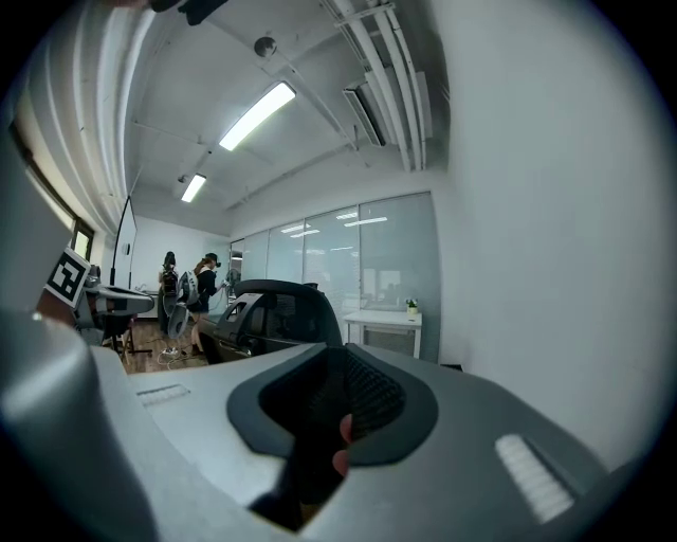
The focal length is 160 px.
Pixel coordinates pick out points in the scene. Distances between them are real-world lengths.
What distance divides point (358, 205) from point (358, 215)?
161 millimetres

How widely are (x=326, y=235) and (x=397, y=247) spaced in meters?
1.166

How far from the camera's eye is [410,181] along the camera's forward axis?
1.998 meters

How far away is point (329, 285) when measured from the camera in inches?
99.18

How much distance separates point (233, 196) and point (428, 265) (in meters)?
4.598

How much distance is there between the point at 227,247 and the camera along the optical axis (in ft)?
13.925

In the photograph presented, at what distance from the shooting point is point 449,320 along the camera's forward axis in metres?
1.648

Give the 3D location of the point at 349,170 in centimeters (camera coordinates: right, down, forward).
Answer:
(23.4, -165.8, 251.0)

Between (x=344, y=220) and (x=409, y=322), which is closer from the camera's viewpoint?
(x=409, y=322)

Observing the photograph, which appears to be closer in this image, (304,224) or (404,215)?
(404,215)

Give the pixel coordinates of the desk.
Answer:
(381,317)

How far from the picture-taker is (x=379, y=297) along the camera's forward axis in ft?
6.953

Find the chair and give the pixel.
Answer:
[280, 312]

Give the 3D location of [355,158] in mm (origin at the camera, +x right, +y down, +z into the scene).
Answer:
(347, -1893, 2459)

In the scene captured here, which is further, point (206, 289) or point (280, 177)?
point (280, 177)

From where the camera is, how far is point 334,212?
8.496 feet

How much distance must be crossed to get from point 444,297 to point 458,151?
1607 millimetres

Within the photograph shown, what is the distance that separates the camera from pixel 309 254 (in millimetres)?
2774

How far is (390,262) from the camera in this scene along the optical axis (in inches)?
82.11
